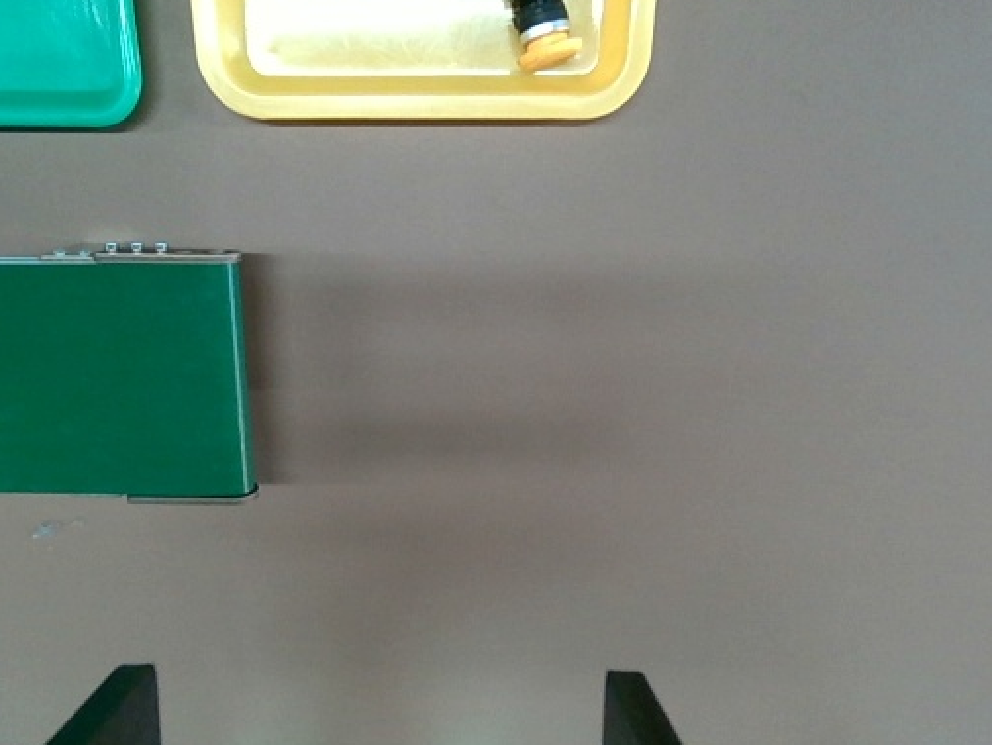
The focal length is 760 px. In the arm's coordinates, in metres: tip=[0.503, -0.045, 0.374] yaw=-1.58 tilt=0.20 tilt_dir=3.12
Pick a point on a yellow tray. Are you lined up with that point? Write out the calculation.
Yellow tray: at (312, 28)
Going straight down, the gripper lands at: (418, 328)
Error right in the picture ≈ -0.061 m
Error up in the picture ≈ 0.187 m
Picture right, in the arm's axes = (cos(yaw), sin(yaw)) = (cos(-1.58), sin(-1.58)) = (-0.009, -1.000)
Picture up, in the arm's axes = (-sin(yaw), cos(yaw)) = (1.000, -0.009)
Move = error right · picture right + error up · picture up = -0.061 · (-0.009, -1.000) + 0.187 · (1.000, -0.009) = (0.188, 0.059) m
Goal = tip + move = (0.503, -0.045) + (0.188, 0.059) = (0.691, 0.014) m
Length of the move = √(0.188² + 0.059²) = 0.197 m
Lined up (within 0.02 m)? 0.197 ≥ 0.02, so no
